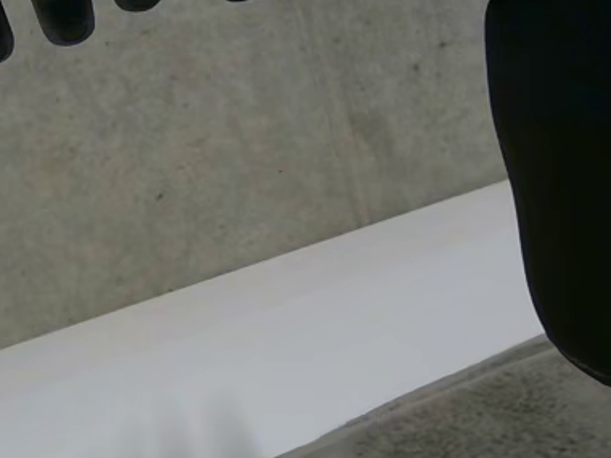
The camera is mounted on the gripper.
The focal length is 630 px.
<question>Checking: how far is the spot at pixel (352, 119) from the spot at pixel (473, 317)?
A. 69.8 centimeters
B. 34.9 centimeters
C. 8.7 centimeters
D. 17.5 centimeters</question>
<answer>B.</answer>
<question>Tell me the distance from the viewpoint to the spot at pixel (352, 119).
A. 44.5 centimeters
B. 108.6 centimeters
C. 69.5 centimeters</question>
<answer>C.</answer>
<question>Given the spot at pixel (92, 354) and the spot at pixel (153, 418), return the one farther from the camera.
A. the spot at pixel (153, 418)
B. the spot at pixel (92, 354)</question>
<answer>B.</answer>
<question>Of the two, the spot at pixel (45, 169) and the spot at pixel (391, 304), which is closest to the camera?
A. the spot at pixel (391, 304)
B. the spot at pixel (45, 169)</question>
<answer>A.</answer>
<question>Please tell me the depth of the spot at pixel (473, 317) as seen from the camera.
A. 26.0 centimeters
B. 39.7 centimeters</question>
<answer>B.</answer>
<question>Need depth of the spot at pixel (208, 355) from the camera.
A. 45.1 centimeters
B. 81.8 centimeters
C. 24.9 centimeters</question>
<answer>A.</answer>
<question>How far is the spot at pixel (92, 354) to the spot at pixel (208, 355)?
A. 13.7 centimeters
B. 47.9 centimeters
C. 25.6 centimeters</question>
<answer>A.</answer>
